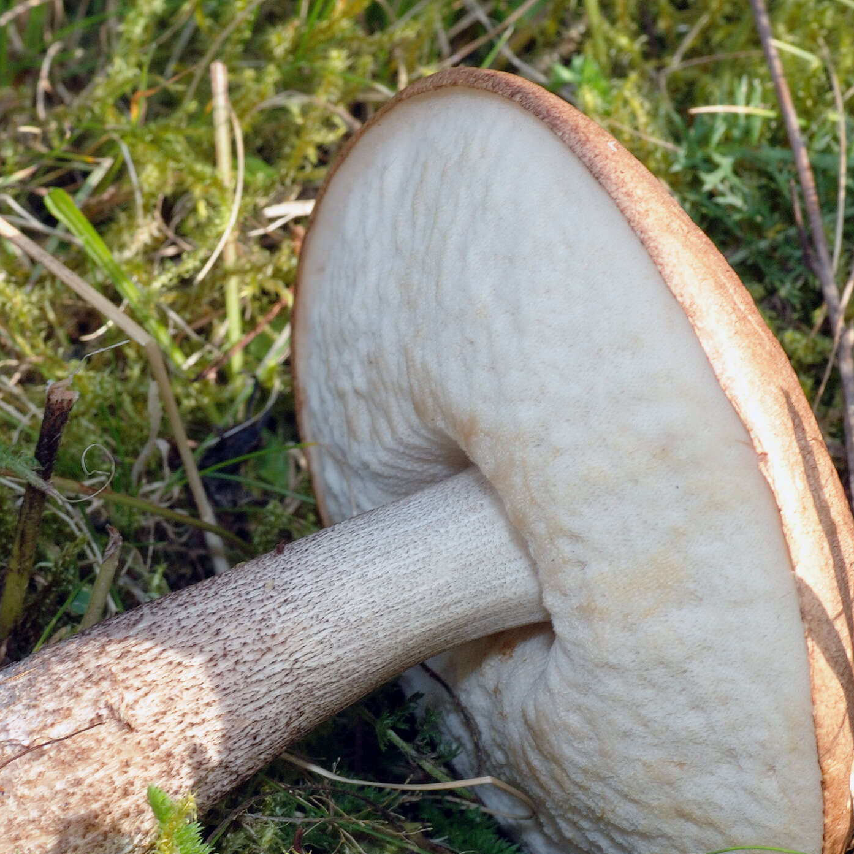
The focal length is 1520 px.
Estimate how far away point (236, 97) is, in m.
0.261
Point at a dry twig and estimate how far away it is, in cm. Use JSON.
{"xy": [151, 357], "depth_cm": 22.2}
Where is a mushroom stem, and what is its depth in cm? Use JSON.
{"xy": [75, 736], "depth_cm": 17.9}
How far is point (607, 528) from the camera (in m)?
0.165
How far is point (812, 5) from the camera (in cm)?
25.5
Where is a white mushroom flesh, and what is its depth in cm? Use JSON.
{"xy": [587, 485], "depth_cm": 16.4}
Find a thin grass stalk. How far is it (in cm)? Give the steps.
Position in the image: (228, 184)
Opposite edges: (219, 61), (237, 377)
Apparent size = sqrt((237 - 219)**2 + (377 - 61)**2) = 317 px
Real size ~ 5.3 cm
Depth = focal length * real size / apparent size = 1520 * 5.3 / 317 = 25.4 cm
